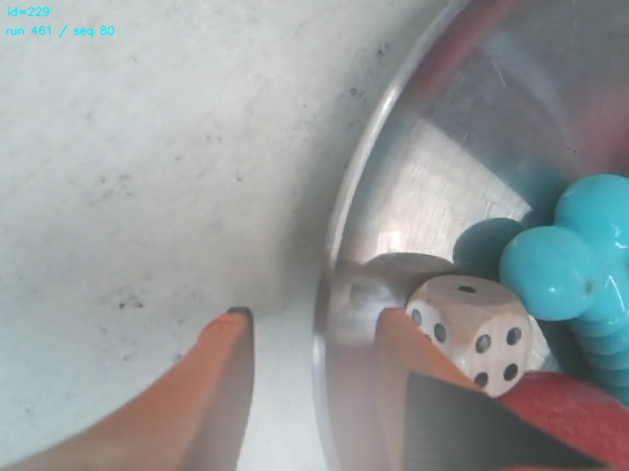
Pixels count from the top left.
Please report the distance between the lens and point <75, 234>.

11.4 centimeters

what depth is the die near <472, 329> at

13.0 centimeters

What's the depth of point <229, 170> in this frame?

12.5 centimeters

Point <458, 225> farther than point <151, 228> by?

3.3 centimeters

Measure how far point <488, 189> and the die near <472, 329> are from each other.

4.8 centimeters

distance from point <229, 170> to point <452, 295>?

7.2 centimeters

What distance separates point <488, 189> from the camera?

15.5 centimeters

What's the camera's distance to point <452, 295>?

13.9 centimeters

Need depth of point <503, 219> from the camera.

16.0 centimeters

